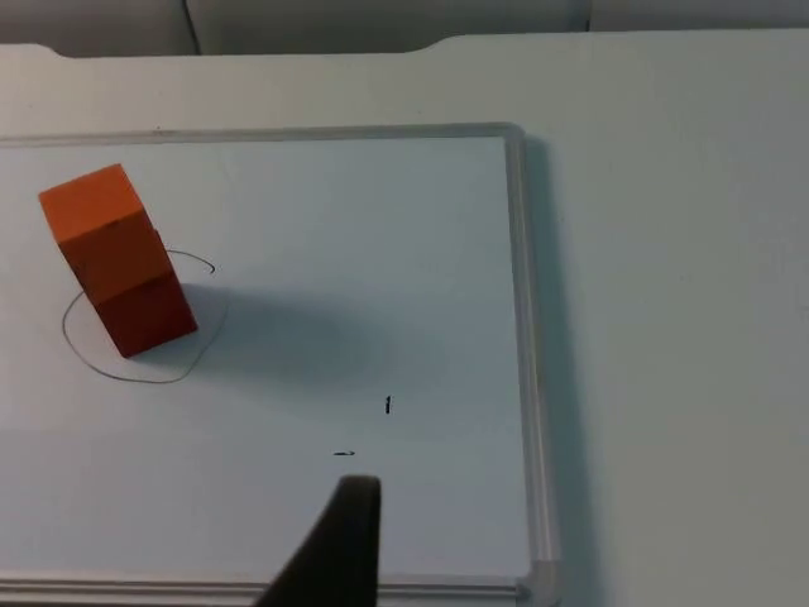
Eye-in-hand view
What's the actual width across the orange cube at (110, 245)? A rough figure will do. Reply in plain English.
5 cm wide.
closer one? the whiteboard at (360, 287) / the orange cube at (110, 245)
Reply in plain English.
Going with the orange cube.
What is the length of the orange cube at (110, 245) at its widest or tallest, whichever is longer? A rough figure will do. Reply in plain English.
It measures roughly 11 cm.
